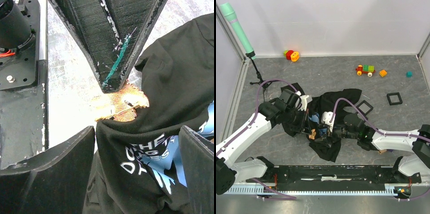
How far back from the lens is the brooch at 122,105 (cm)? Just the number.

13.2

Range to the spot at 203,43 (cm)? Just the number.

30.0

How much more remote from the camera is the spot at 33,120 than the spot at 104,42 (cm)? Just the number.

18.4

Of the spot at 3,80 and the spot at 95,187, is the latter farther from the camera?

no

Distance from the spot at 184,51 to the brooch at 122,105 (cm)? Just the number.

21.6

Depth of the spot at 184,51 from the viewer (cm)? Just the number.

29.4

